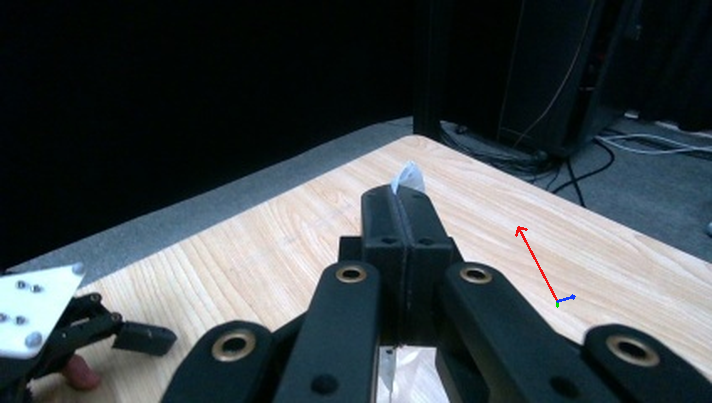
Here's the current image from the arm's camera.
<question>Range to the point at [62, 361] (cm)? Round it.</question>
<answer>26</answer>
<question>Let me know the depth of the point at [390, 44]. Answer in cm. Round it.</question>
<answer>162</answer>
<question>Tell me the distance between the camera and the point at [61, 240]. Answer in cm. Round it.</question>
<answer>112</answer>
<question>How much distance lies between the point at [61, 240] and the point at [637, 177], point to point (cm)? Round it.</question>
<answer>209</answer>
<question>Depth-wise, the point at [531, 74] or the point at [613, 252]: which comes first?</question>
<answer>point at [613, 252]</answer>
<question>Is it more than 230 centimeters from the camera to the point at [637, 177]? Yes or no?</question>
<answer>no</answer>
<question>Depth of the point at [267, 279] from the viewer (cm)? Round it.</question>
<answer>35</answer>
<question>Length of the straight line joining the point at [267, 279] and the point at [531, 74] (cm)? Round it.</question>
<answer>133</answer>
